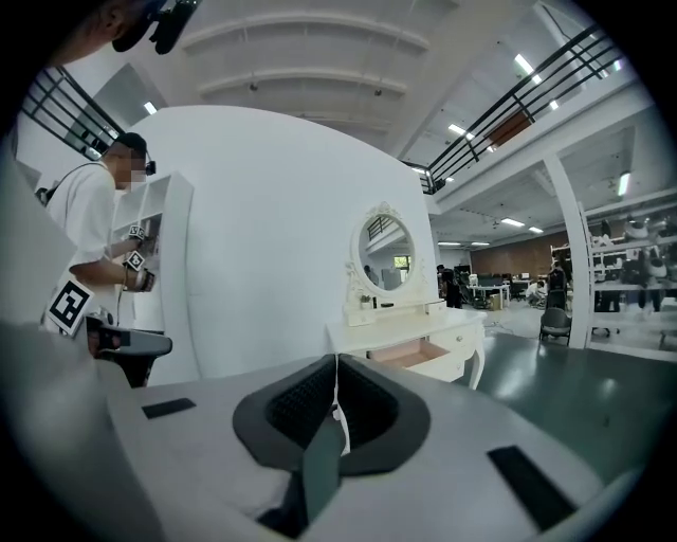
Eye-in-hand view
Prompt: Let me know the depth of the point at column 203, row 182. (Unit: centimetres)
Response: About 94.4 cm.

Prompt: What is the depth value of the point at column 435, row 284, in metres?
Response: Close to 1.227 m.

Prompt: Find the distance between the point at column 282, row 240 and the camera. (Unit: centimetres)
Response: The point at column 282, row 240 sits about 104.3 cm away.

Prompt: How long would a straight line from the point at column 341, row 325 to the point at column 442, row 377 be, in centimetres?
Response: Roughly 64.8 cm.

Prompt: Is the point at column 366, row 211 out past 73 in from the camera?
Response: no

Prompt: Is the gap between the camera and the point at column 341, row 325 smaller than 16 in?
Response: no

